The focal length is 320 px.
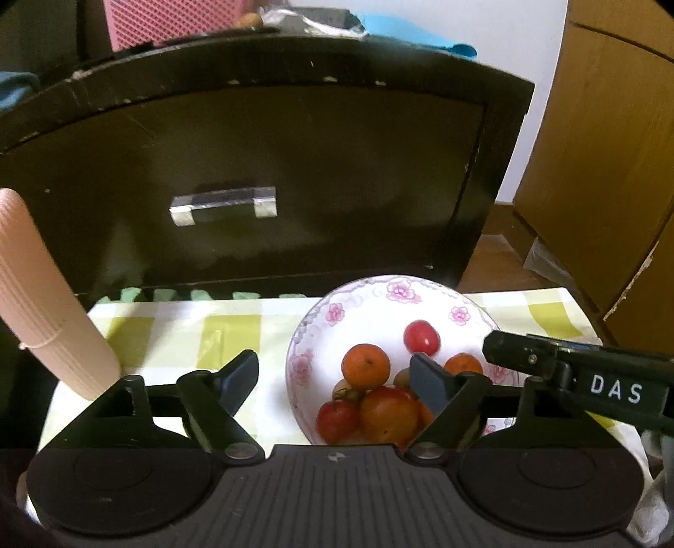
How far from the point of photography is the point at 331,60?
0.185 metres

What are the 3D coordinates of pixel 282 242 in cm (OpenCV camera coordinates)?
(-5.3, -4.3, 30.4)

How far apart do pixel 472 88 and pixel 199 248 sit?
0.964 ft

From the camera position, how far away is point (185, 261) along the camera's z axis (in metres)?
0.298

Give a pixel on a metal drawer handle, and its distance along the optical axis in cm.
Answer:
[223,207], 24.3 cm

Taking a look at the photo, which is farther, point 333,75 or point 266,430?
point 266,430

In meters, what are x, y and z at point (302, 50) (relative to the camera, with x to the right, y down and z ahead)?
(-0.024, -0.166, 0.176)

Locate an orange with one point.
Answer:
(365,365)

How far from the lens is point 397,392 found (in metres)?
0.204

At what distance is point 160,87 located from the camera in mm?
171

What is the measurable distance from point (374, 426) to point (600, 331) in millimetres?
688

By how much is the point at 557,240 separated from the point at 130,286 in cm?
90.2

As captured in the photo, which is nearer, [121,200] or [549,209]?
[121,200]

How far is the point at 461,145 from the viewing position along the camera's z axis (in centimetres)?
25.6

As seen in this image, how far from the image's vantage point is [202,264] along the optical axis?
0.304 meters

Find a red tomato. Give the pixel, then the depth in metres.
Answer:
(421, 337), 0.253 metres

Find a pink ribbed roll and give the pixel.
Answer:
(46, 304)

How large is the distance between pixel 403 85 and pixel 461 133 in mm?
75

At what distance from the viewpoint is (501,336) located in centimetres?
15.6

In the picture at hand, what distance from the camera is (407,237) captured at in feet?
1.078

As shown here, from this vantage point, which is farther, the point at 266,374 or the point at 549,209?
the point at 549,209
